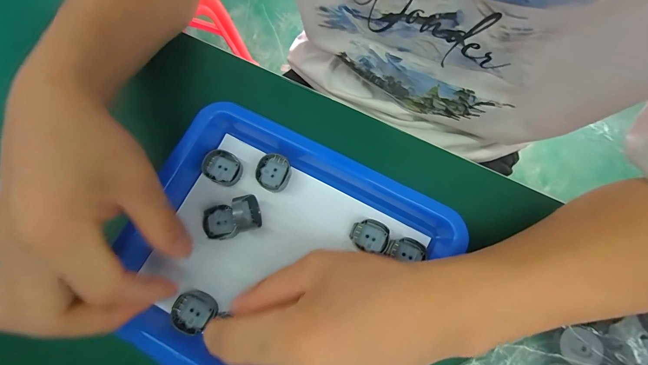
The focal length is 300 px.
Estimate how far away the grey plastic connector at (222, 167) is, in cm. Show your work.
Opposite edges: (203, 158), (241, 176)
Actual size ≈ 3.2 cm
Size in pixels = √((241 − 203)² + (176 − 158)²) = 42 px
Distance = focal length × actual size / size in pixels = 300 × 3.2 / 42 = 22.9 cm
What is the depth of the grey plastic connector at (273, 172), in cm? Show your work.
Opposite edges: (273, 153), (273, 192)
Actual size ≈ 3.1 cm
Size in pixels = 192 − 153 = 39 px
Distance = focal length × actual size / size in pixels = 300 × 3.1 / 39 = 23.8 cm
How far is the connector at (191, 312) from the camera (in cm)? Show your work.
Opposite edges: (208, 294), (177, 329)
Actual size ≈ 3.3 cm
Size in pixels = √((208 − 177)² + (329 − 294)²) = 47 px
Distance = focal length × actual size / size in pixels = 300 × 3.3 / 47 = 21.1 cm
